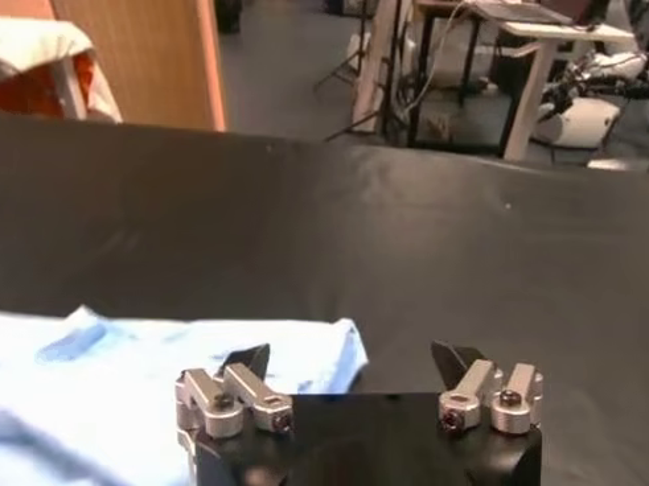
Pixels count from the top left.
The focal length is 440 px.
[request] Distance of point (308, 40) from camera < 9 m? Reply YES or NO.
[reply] YES
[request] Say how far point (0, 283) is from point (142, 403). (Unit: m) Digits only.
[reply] 0.18
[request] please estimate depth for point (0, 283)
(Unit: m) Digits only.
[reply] 0.34
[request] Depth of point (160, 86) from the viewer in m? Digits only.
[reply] 1.91
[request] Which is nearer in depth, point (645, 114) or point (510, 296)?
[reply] point (510, 296)
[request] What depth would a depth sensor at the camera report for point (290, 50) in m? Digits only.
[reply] 4.21
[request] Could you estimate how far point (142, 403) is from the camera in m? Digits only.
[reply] 0.25
